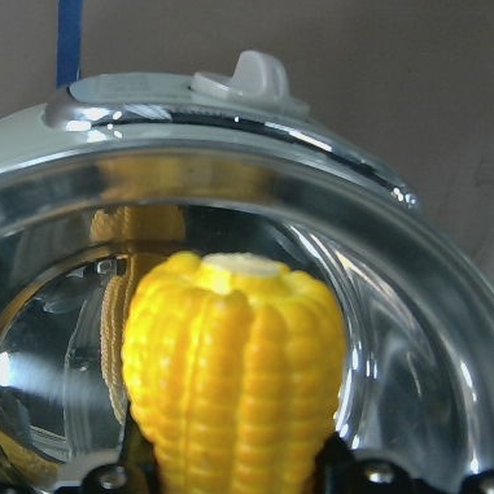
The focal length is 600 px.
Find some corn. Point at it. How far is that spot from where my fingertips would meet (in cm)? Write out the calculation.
Where the fingertips would meet: pixel (219, 423), depth ≈ 16.0 cm
Corn: pixel (235, 352), depth ≈ 12.1 cm
Forward = object depth - fingertip depth = 12.1 - 16.0 = -3.9 cm
Right of the fingertips ≈ 0.0 cm
Down from the fingertips ≈ -2.9 cm
Distance = √(forward² + right² + down²) = √((-3.9)² + 0.0² + (-2.9)²) = 4.9 cm
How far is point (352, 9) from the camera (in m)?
0.275
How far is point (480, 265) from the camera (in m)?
0.315
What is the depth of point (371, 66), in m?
0.282
